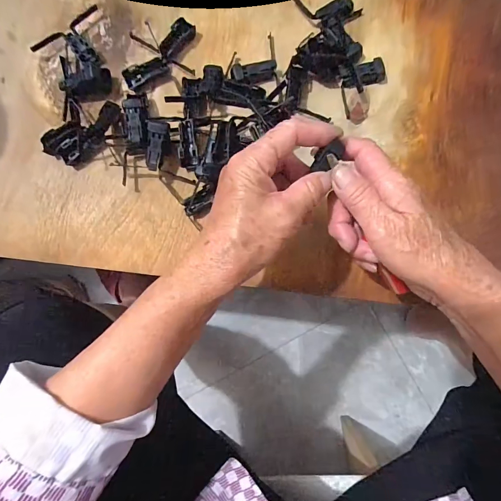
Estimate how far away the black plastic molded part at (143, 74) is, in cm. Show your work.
Endpoints: (125, 83), (167, 62)
Real size ≈ 5.1 cm
Size in the image = √((167 − 125)² + (83 − 62)²) = 47 px
Focal length ≈ 330 px
Depth = focal length × real size ÷ size in the image = 330 × 5.1 ÷ 47 = 35.8 cm
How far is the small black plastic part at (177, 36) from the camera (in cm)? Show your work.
Endpoints: (189, 22), (163, 59)
Real size ≈ 4.9 cm
Size in the image = √((189 − 163)² + (59 − 22)²) = 45 px
Depth = focal length × real size ÷ size in the image = 330 × 4.9 ÷ 45 = 35.9 cm
